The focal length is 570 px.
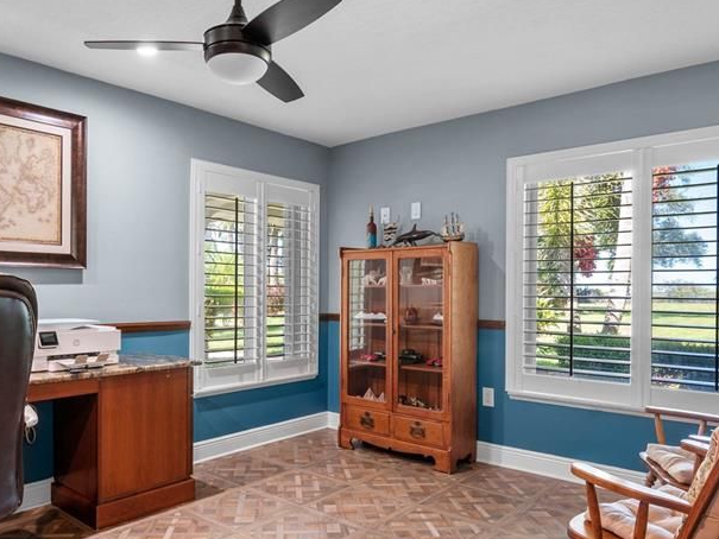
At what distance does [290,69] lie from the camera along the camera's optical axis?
3409 mm

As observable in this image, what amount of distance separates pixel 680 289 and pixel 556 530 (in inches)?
60.8

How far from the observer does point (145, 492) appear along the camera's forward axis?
2.96 m

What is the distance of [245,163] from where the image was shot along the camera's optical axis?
441cm

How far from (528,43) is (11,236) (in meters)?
2.97

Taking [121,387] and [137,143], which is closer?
[121,387]

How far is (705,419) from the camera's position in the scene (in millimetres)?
2691

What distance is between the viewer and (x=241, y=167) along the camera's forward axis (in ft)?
14.3

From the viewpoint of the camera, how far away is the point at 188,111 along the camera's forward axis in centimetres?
399

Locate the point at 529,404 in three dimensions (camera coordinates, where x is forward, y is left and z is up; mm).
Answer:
(4018, -1144, -927)

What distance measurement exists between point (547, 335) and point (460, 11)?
219 centimetres

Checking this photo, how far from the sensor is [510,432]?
13.4 ft

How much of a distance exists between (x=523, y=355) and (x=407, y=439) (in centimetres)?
100

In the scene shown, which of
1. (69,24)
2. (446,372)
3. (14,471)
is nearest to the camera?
(14,471)

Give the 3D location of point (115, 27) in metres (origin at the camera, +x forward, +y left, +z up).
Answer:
(2.78, 1.22, 1.20)

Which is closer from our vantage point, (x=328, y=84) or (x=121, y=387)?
(x=121, y=387)

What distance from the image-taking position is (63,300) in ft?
10.6

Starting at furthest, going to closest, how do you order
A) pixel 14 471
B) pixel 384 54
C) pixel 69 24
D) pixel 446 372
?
1. pixel 446 372
2. pixel 384 54
3. pixel 69 24
4. pixel 14 471

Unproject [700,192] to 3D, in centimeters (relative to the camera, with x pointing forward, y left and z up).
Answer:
(344, -191, 43)

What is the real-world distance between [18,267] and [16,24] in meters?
1.26

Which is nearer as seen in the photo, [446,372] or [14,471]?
[14,471]

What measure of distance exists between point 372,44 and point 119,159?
5.71 feet

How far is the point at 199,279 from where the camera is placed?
13.0 feet
